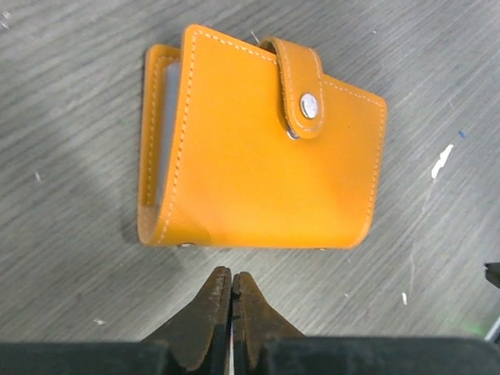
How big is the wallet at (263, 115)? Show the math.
Physical span ≈ 8.3 cm
Opposite edges: (257, 247), (267, 38)
Span in pixels = √((267 - 257)² + (247 - 38)²) = 209 px
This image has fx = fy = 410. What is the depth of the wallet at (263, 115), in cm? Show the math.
Distance from the camera = focal length · physical span / span in pixels = 410 · 8.3 / 209 = 16.3 cm
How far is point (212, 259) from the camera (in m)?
0.174
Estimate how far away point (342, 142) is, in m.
0.176
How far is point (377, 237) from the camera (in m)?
0.232
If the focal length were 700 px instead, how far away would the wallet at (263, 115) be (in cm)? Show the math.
Distance from the camera = focal length · physical span / span in pixels = 700 · 8.3 / 209 = 27.8 cm
